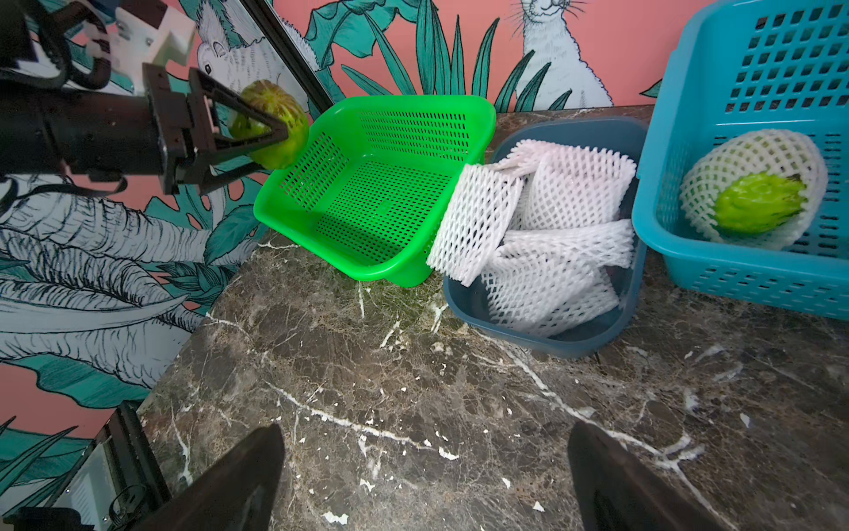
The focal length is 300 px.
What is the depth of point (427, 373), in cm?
33.7
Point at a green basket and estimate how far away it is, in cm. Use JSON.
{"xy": [358, 202], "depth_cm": 53.0}
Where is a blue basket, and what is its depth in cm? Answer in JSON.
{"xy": [759, 61], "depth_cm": 27.5}
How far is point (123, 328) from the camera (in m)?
0.538
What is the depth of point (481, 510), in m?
0.258
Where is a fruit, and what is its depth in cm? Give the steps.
Pixel: (762, 200)
Edges: (759, 174), (761, 233)
Apparent size = sqrt((761 - 759)^2 + (233 - 174)^2) = 59 px
Actual size ≈ 4.3 cm
Depth = focal length * actual size / apparent size = 300 * 4.3 / 59 = 21.9 cm
